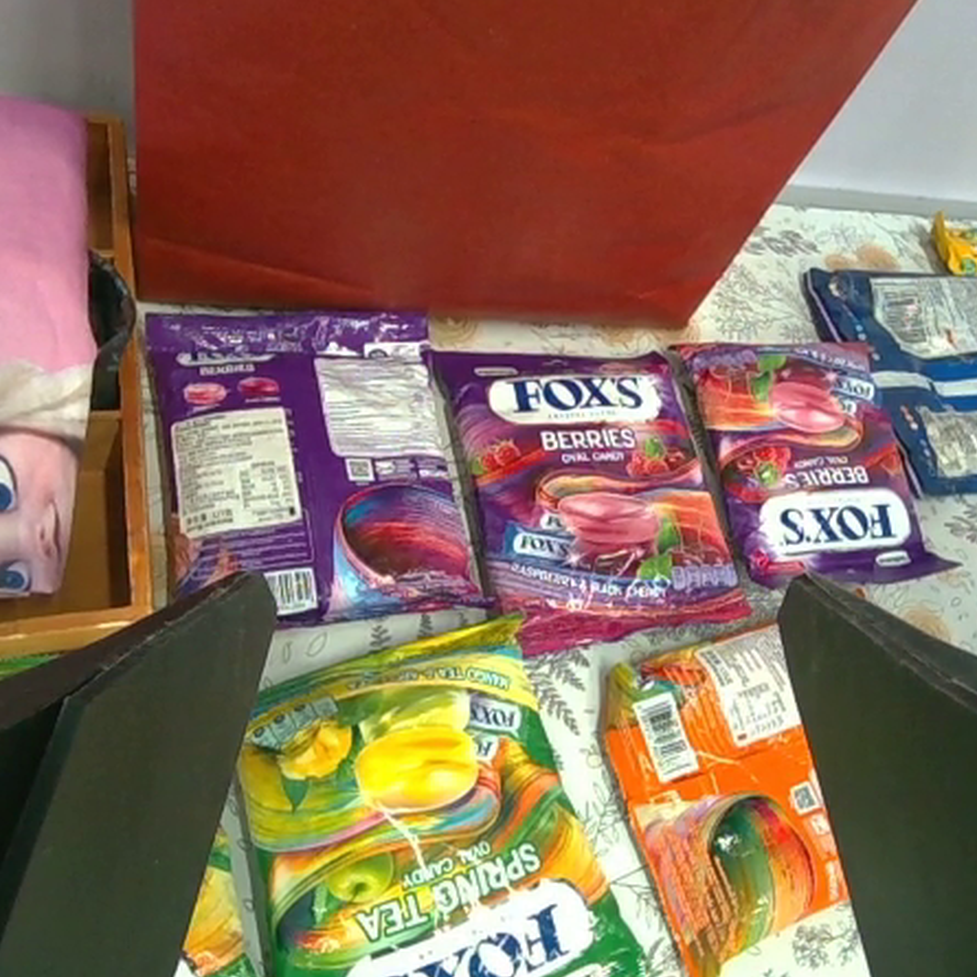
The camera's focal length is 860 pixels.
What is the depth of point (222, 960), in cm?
28.3
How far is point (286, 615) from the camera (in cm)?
34.7
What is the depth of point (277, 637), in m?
0.366
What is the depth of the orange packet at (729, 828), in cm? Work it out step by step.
Physical size ≈ 12.7 cm
Opposite edges: (679, 647), (760, 941)
Apparent size = √((760 - 679)² + (941 - 647)²) = 305 px
Depth = focal length × physical size / apparent size = 860 × 12.7 / 305 = 35.8 cm
